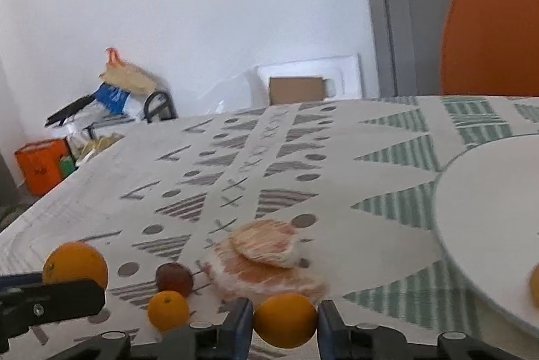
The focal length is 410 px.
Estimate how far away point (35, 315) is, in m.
0.148
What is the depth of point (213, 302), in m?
0.239
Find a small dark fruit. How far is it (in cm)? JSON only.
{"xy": [174, 278], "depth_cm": 24.1}
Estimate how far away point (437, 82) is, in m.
1.538
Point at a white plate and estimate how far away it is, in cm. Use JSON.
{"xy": [493, 199], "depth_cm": 24.0}
